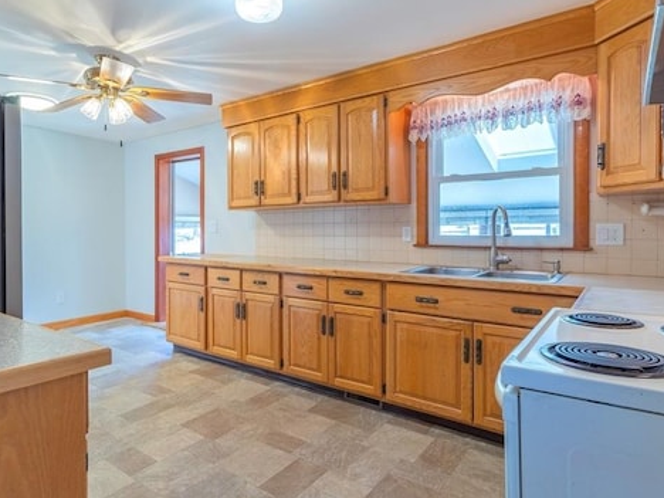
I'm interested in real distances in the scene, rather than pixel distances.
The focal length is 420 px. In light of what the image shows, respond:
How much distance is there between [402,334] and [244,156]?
6.90 ft

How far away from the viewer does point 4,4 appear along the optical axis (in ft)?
6.29

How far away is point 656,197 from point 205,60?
2.77 meters

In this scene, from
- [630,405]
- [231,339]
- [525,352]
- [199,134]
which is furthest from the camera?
[199,134]

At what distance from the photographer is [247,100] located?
3.58m

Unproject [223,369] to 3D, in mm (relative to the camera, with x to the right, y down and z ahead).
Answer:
(-896, 981, 3396)

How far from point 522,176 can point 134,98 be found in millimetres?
2625

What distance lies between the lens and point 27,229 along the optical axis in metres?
4.19

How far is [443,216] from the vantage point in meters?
3.04

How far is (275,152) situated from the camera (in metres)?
3.45

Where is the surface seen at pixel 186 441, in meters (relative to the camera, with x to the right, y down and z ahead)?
(-0.80, 1.05, 2.26)

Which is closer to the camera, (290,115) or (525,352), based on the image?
(525,352)

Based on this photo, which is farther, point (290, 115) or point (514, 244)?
point (290, 115)

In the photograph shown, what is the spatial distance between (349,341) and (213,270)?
1365 millimetres

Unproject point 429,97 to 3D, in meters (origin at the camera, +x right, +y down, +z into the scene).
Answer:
(0.62, -0.98, 2.71)

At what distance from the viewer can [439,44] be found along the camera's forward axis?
2.60m

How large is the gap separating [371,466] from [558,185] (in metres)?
1.96

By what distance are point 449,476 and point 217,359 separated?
7.10 feet

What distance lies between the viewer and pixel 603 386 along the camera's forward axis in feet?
2.77

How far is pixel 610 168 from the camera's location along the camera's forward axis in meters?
2.18

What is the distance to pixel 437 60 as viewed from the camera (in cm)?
265

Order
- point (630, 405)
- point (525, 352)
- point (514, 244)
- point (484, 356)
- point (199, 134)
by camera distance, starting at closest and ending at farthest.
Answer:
point (630, 405), point (525, 352), point (484, 356), point (514, 244), point (199, 134)

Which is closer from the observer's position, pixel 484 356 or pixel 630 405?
pixel 630 405
